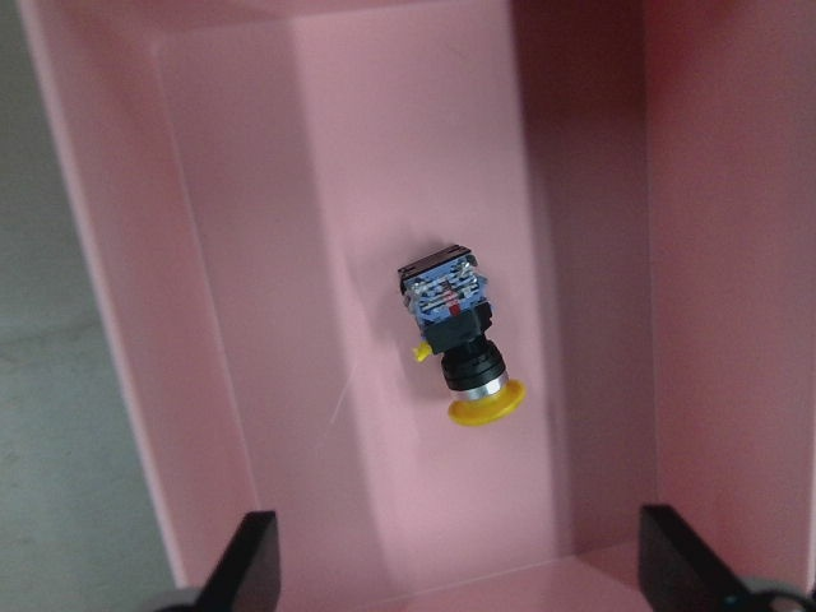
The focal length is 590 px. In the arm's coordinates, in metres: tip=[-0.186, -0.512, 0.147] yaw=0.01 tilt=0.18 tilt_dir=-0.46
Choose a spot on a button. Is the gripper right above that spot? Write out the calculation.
Button: at (458, 337)
Spot straight below the gripper: (391, 375)
Offset right in the picture: about 0.027 m
Offset up in the picture: about 0.025 m
Picture right, in the arm's axes = (cos(yaw), sin(yaw)) = (cos(0.01), sin(0.01)) = (1.000, 0.010)
Picture up, in the arm's axes = (-sin(yaw), cos(yaw)) = (-0.010, 1.000)
Move = offset right * picture right + offset up * picture up = 0.027 * (1.000, 0.010) + 0.025 * (-0.010, 1.000) = (0.027, 0.025) m
New position = tip + move = (-0.186, -0.512) + (0.027, 0.025) = (-0.159, -0.487) m
Distance to move = sqrt(0.027^2 + 0.025^2) = 0.037 m
Lined up (within 0.02 m)? 0.037 >= 0.02, so no
